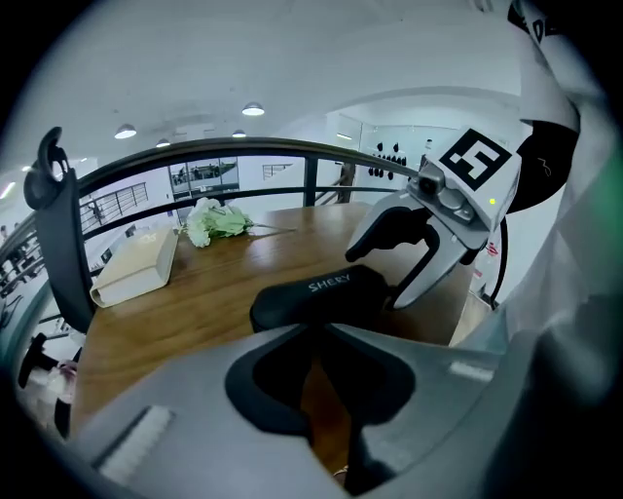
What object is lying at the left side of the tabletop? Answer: A thick book
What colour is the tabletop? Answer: The tabletop is brown.
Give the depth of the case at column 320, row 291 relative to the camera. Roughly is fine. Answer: Roughly 0.14 m from the viewpoint.
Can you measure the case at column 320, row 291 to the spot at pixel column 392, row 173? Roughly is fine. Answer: Roughly 4.33 m in a straight line.
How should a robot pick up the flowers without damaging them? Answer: Grip them gently by the stem so the petals aren't crushed.
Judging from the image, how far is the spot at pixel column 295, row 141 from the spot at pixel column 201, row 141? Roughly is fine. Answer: I'd say 0.39 m.
